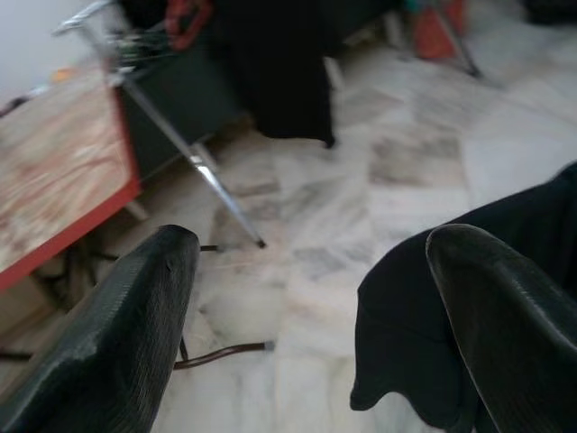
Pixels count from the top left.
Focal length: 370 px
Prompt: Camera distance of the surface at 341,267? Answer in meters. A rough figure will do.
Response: Around 1.04 meters.

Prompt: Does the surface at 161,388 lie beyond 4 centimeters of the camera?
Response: yes

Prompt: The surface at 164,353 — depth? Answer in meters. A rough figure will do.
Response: It's roughly 0.07 meters from the lens.

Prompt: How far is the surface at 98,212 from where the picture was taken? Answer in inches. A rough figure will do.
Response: About 15 inches.

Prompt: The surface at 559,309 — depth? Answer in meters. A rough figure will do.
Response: That's 0.06 meters.

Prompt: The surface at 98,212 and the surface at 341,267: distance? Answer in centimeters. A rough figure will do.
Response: 76 centimeters or so.

